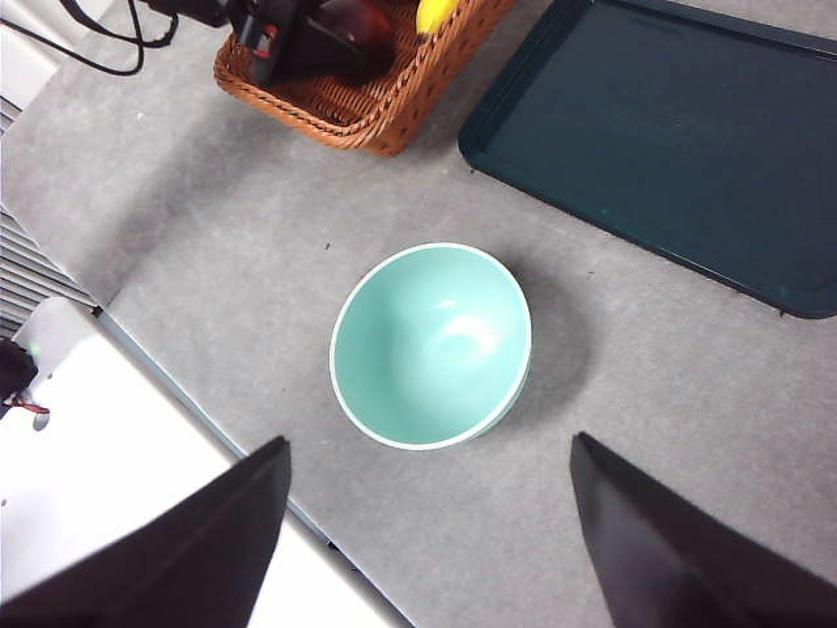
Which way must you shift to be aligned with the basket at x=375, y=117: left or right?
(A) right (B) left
(B) left
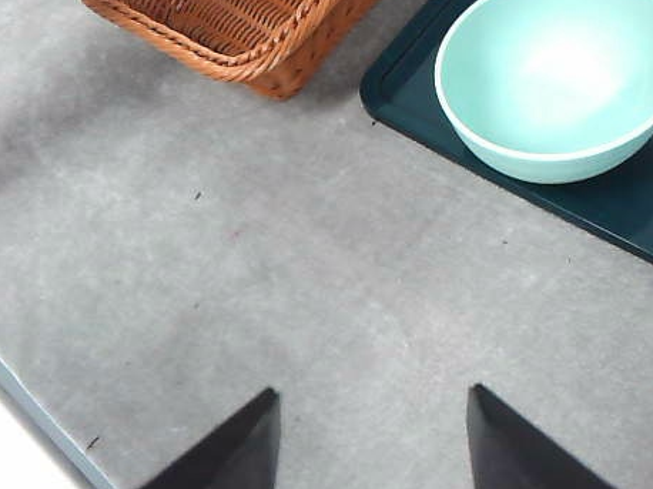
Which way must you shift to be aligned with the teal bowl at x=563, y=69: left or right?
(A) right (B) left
(A) right
